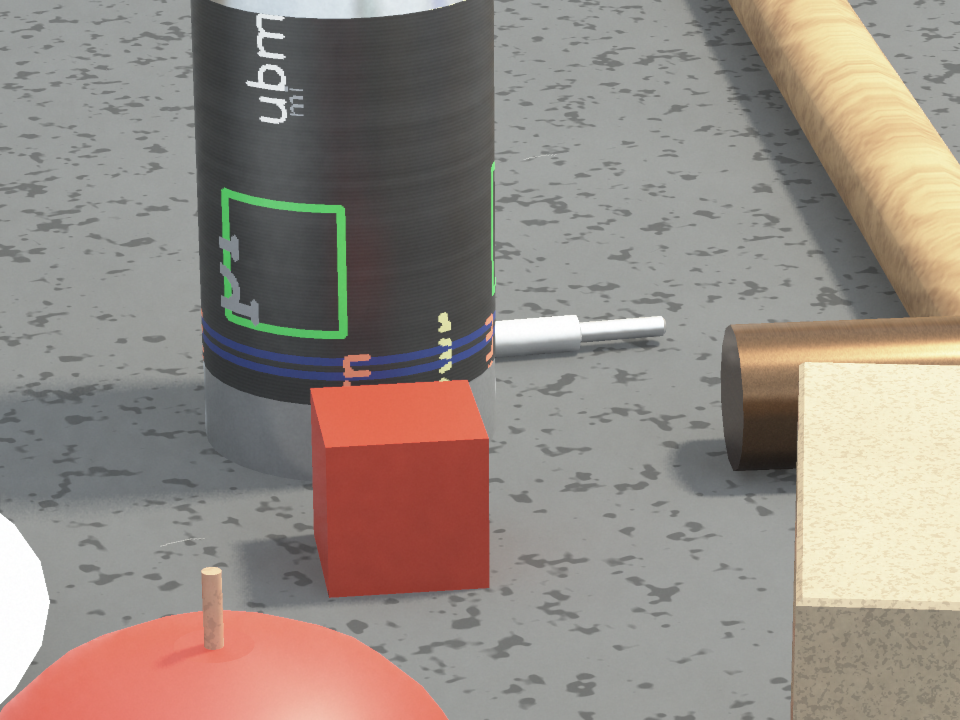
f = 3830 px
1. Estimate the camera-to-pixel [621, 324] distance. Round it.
~30 inches
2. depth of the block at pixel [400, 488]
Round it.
~25 inches
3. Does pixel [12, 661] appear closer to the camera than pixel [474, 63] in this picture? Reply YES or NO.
YES
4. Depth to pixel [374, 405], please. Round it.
~26 inches
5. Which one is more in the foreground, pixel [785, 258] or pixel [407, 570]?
Pixel [407, 570]
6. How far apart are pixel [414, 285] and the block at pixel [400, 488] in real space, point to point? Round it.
~2 inches
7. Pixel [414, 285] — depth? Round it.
~27 inches
